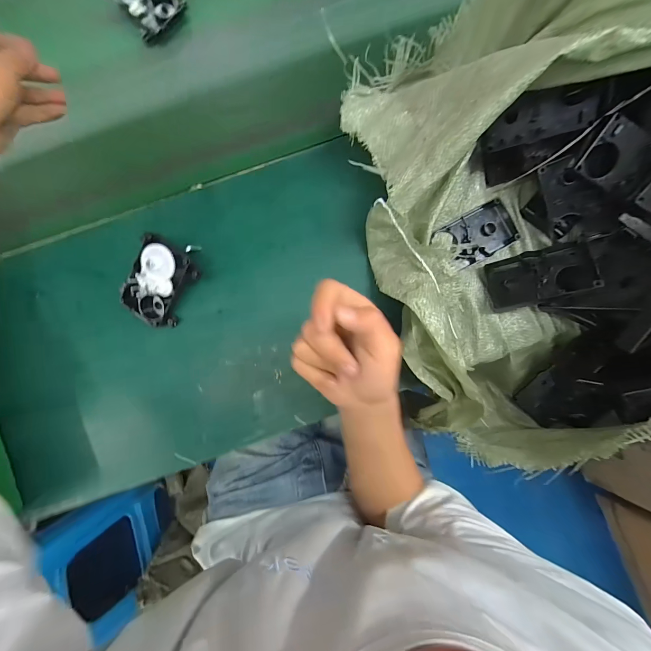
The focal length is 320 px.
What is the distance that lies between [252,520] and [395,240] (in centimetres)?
43.4

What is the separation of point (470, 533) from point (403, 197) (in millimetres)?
339

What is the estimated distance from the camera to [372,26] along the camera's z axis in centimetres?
44.1

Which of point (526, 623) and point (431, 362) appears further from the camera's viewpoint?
point (431, 362)

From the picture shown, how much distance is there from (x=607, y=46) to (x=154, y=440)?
1.952ft

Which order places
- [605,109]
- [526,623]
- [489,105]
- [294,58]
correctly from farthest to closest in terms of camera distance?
[294,58], [605,109], [489,105], [526,623]

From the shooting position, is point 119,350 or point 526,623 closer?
point 526,623

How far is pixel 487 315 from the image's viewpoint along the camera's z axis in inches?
15.32

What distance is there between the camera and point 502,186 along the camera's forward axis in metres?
0.403

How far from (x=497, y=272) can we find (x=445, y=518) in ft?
0.957

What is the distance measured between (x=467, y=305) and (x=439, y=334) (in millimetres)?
93

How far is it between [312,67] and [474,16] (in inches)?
8.63

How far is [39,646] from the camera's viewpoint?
0.537 ft

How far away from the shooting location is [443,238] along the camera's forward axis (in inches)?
15.76

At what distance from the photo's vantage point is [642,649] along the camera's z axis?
0.190m

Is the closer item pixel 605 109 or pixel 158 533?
pixel 605 109

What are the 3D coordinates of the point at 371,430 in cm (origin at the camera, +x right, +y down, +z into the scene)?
(4.6, 10.3, 31.0)

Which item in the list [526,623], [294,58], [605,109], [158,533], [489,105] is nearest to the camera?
[526,623]

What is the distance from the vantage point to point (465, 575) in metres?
0.237

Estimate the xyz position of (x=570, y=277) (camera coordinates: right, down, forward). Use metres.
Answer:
(0.271, -0.053, 0.349)

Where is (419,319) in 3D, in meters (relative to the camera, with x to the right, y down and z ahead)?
(0.098, -0.006, 0.328)

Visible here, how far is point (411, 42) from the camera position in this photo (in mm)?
365

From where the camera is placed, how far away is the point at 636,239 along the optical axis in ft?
1.165
